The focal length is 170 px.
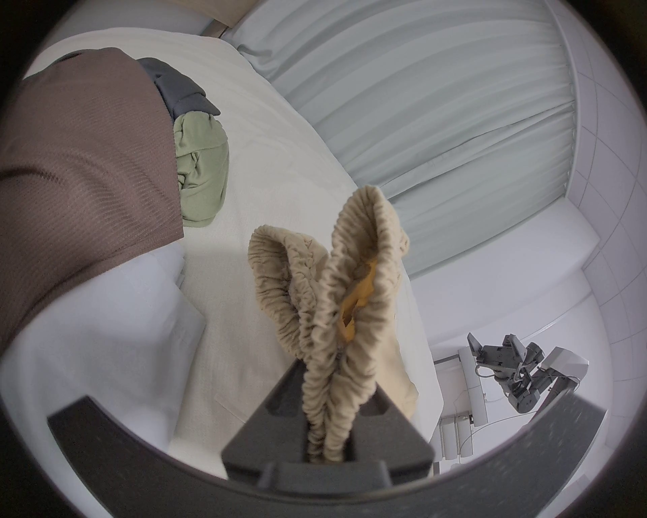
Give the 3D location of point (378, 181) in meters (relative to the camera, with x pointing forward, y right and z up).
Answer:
(1.208, 0.413, 0.582)

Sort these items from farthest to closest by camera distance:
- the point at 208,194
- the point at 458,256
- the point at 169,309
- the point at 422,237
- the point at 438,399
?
the point at 458,256 > the point at 422,237 > the point at 438,399 > the point at 208,194 > the point at 169,309

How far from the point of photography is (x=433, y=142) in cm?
92.9

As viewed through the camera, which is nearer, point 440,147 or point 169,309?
point 169,309

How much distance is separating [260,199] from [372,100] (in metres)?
1.031

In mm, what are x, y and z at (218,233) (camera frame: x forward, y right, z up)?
(165, -108, 27)

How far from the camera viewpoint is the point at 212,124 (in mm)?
151

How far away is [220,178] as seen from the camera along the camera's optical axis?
164 mm

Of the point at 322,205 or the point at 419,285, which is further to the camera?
the point at 419,285

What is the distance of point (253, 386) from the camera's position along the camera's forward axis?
12.6 cm

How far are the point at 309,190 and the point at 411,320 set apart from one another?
2.309ft

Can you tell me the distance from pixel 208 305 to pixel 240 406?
0.291 feet

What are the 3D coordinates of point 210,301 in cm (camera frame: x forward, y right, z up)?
(13.2, -9.6, -3.6)

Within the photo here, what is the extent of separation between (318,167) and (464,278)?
206.5 cm

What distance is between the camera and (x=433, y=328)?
1712 mm

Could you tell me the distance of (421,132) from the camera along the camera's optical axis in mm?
881

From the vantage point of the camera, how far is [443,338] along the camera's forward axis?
6.049 feet

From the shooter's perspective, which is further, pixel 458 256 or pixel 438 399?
pixel 458 256

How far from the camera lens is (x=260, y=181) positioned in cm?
25.5

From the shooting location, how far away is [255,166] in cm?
25.7

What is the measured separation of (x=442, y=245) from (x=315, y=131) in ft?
5.471

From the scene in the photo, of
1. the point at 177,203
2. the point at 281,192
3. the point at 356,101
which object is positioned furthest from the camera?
the point at 356,101

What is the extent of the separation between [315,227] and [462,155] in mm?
1337
